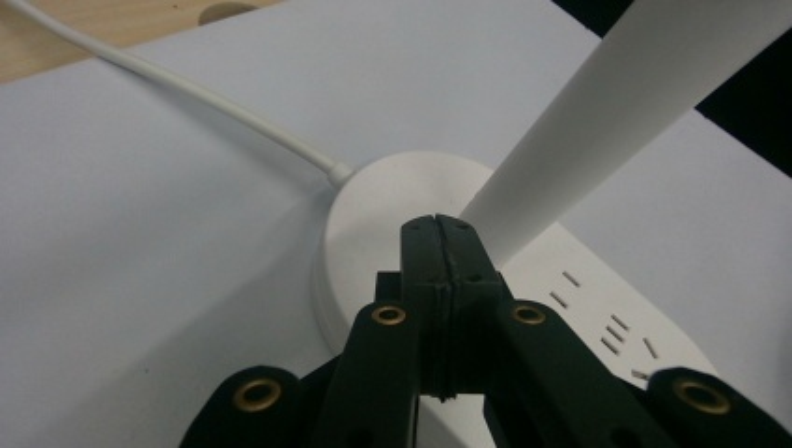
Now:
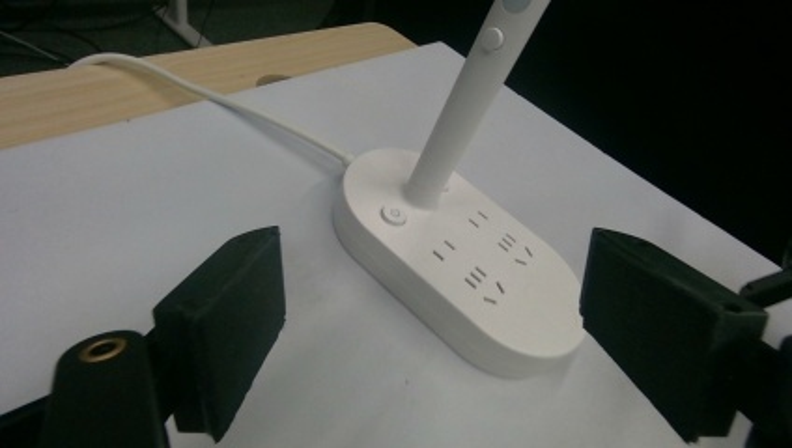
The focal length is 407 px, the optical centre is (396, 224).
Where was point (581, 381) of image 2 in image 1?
out of view
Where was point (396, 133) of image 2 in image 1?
[417, 104]
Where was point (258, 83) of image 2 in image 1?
[203, 18]
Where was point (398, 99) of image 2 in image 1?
[419, 43]
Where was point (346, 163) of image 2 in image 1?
[337, 180]
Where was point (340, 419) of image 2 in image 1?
out of view
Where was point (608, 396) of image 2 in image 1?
out of view
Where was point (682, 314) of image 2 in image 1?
on the gripper
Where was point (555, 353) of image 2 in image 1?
out of view
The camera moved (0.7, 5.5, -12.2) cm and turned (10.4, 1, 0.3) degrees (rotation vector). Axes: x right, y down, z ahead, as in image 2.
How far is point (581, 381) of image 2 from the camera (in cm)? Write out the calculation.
Match in image 1: out of view, so can't triangulate
Depth by eye ~ 24.9 cm
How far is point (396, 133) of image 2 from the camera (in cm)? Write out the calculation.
Match in image 1: (417, 104)
Lens distortion: small
Without the rotation = (417, 104) rotated by (-10.4, -1, -0.3) degrees = (409, 181)
Shift in y = 181 - 133 = 48 px
Pixels from centre = 181 - 224 = -43 px
Depth = (focal length * move down - pixels from centre * move ahead) / shift = (407 * 5.5 - (-43) * (-12.2)) / 48 = (2238.5 - 524.6) / 48 = 1713.9 / 48 = 35.7 cm
